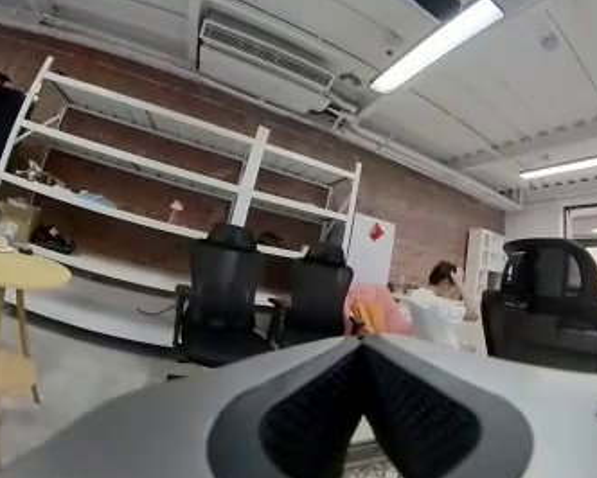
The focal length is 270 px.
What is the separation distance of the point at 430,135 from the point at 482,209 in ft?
6.110

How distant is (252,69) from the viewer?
2.123 meters

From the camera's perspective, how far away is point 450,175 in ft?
10.444

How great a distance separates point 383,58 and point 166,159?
2188 mm

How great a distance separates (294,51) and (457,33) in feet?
4.808

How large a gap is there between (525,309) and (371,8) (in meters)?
2.090

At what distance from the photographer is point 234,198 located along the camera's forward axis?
234.6 cm

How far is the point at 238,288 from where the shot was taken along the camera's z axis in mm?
1787

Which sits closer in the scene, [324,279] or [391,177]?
[324,279]

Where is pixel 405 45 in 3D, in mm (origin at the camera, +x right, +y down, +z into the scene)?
(820, -1568, 1750)

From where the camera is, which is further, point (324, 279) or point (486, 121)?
point (486, 121)

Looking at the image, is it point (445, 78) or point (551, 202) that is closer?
point (445, 78)

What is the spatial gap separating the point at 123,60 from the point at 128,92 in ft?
1.250

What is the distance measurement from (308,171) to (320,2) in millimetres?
1450

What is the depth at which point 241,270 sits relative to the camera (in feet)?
5.963

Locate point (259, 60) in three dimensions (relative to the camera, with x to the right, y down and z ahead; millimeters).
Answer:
(-377, -1484, 2019)

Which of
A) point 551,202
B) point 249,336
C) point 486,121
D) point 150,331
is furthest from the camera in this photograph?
point 551,202

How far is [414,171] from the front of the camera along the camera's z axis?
11.196ft

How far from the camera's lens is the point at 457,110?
2412mm

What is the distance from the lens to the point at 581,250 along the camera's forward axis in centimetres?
38.9

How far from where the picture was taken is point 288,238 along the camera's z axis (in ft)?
9.058

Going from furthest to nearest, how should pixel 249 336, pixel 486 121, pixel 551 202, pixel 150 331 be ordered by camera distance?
1. pixel 551 202
2. pixel 486 121
3. pixel 150 331
4. pixel 249 336

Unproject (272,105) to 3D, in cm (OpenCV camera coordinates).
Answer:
(-30.9, -138.7, 265.5)
